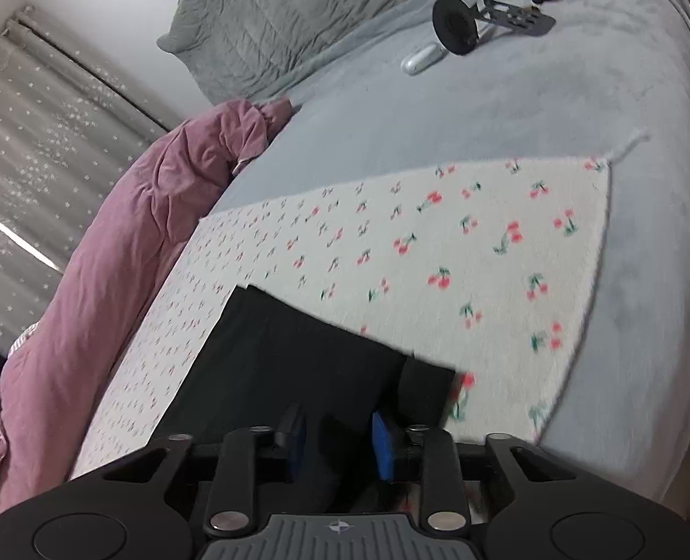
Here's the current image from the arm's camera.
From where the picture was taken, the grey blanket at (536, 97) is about 20.5 centimeters away.
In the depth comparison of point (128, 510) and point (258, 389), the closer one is point (128, 510).
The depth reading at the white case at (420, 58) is 38.3 centimeters.
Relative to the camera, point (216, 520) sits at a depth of 5.0 centimeters.
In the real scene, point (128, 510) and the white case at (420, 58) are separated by 47.8 centimeters, point to point.
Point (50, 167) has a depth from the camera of 164.2 centimeters.
